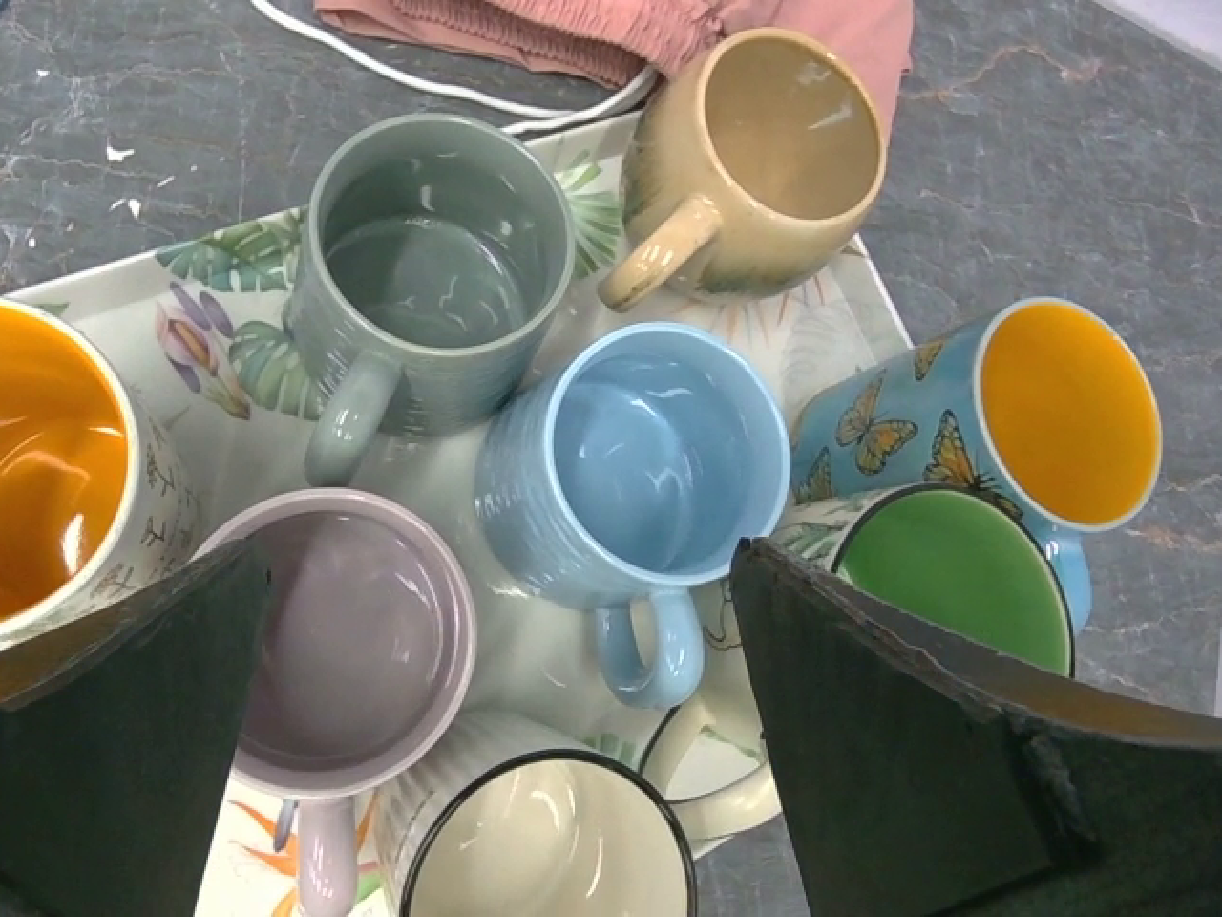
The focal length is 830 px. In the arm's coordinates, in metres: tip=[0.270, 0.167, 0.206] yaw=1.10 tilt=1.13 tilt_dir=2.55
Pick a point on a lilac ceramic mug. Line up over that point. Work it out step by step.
Lilac ceramic mug: pixel (359, 679)
Spot straight below the gripper: (391, 606)
Error right in the picture ~ -0.011 m
Error up in the picture ~ -0.028 m
Picture right, in the arm's axes = (cos(yaw), sin(yaw)) = (cos(1.10), sin(1.10)) = (0.454, 0.891)
Picture up, in the arm's axes = (-sin(yaw), cos(yaw)) = (-0.891, 0.454)
Move = error right * picture right + error up * picture up = -0.011 * (0.454, 0.891) + (-0.028) * (-0.891, 0.454) = (0.020, -0.023) m
Target = tip + move = (0.270, 0.167) + (0.020, -0.023) = (0.290, 0.144) m
Length of the move = sqrt(0.020**2 + (-0.023)**2) = 0.030 m
Already lined up (within 0.02 m)? 0.030 >= 0.02, so no
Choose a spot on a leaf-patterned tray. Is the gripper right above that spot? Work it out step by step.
Leaf-patterned tray: pixel (174, 306)
Spot straight below the gripper: (391, 606)
Error right in the picture ~ -0.091 m
Error up in the picture ~ 0.120 m
Picture right, in the arm's axes = (cos(yaw), sin(yaw)) = (cos(1.10), sin(1.10)) = (0.454, 0.891)
Picture up, in the arm's axes = (-sin(yaw), cos(yaw)) = (-0.891, 0.454)
Move = error right * picture right + error up * picture up = -0.091 * (0.454, 0.891) + 0.120 * (-0.891, 0.454) = (-0.148, -0.027) m
Target = tip + move = (0.270, 0.167) + (-0.148, -0.027) = (0.122, 0.140) m
Length of the move = sqrt((-0.148)**2 + (-0.027)**2) = 0.150 m
Lined up (within 0.02 m)? 0.150 >= 0.02, so no
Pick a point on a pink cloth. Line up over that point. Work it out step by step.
Pink cloth: pixel (568, 48)
Spot straight below the gripper: (391, 606)
Error right in the picture ~ 0.074 m
Error up in the picture ~ 0.260 m
Picture right, in the arm's axes = (cos(yaw), sin(yaw)) = (cos(1.10), sin(1.10)) = (0.454, 0.891)
Picture up, in the arm's axes = (-sin(yaw), cos(yaw)) = (-0.891, 0.454)
Move = error right * picture right + error up * picture up = 0.074 * (0.454, 0.891) + 0.260 * (-0.891, 0.454) = (-0.198, 0.184) m
Target = tip + move = (0.270, 0.167) + (-0.198, 0.184) = (0.072, 0.351) m
Length of the move = sqrt((-0.198)**2 + 0.184**2) = 0.270 m
Already lined up (within 0.02 m)? 0.270 >= 0.02, so no
